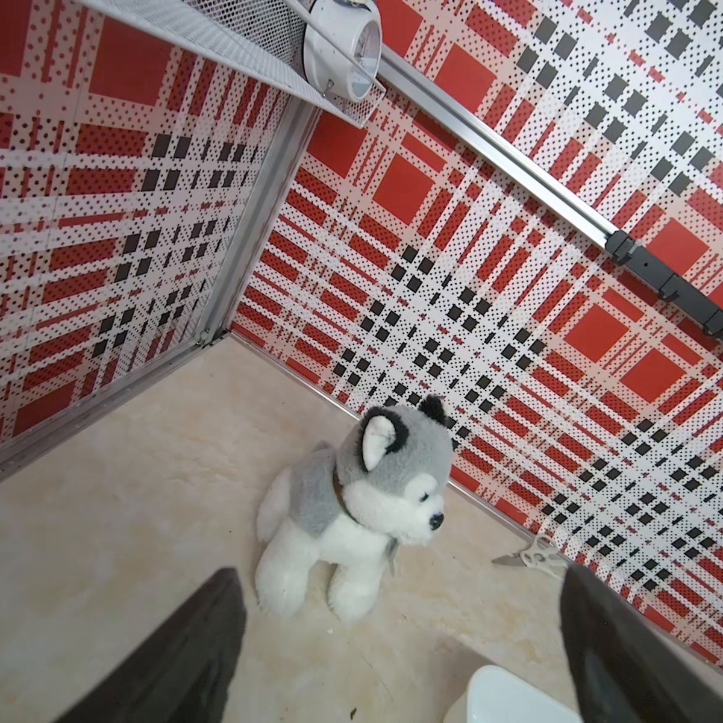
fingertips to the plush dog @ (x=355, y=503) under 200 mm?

Nope.

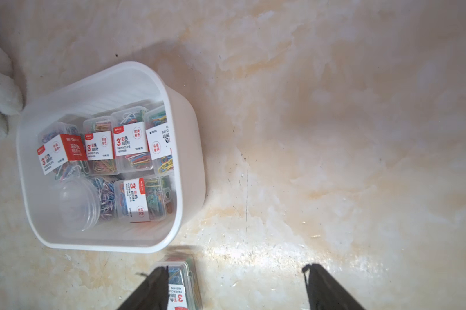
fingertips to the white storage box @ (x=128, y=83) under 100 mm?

Nope.

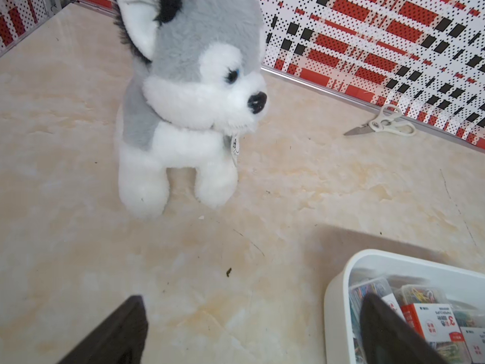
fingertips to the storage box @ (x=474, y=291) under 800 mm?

Yep.

